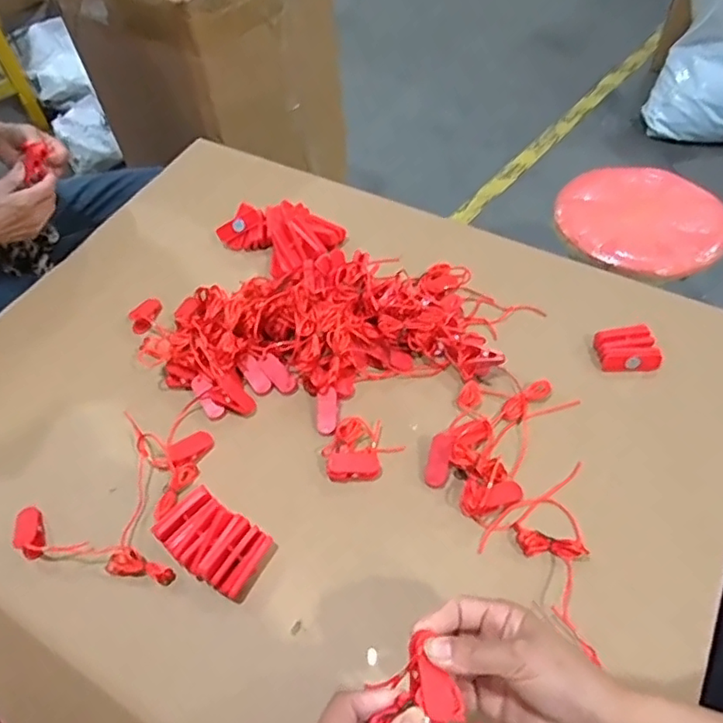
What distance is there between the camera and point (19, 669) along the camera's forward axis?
52.3 cm

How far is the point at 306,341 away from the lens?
628 mm

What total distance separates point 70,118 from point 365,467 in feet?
5.064

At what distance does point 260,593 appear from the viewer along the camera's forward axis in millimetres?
521

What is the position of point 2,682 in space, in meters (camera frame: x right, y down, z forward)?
(-0.323, 0.289, 0.537)

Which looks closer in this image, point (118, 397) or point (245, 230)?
point (118, 397)

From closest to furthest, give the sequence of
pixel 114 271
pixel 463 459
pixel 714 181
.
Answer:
pixel 463 459, pixel 114 271, pixel 714 181

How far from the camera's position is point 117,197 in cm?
100.8

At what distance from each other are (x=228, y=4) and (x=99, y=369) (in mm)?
594

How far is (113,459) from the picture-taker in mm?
608

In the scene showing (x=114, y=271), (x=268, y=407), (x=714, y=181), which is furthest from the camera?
(x=714, y=181)

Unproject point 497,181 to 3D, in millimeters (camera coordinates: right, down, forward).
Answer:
(349, -462, 1529)

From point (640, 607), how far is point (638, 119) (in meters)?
1.473

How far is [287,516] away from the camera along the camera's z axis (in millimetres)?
561

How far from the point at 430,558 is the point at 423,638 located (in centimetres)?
15.5

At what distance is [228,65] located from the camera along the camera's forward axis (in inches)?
37.14

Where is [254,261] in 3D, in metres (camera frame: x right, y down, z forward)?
(-0.138, -0.129, 0.770)

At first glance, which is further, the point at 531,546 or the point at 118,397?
the point at 118,397

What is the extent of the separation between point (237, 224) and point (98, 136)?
42.77 inches

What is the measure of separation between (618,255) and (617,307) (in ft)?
1.077

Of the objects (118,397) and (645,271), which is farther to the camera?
(645,271)

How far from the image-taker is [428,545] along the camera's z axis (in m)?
0.538

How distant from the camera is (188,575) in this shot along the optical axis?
1.739 feet
